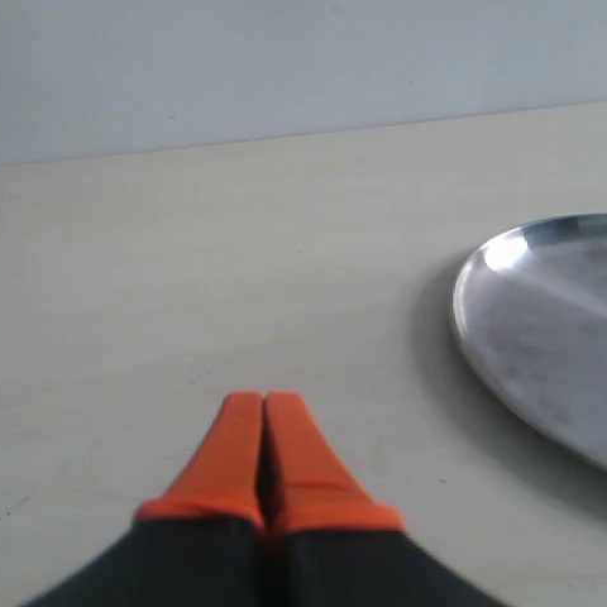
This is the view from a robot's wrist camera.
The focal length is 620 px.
Q1. Compute the distance from the fingertips to the plate at (568,329). No need to be exact. Spell it out.
A1. Three hundred twenty-eight millimetres.

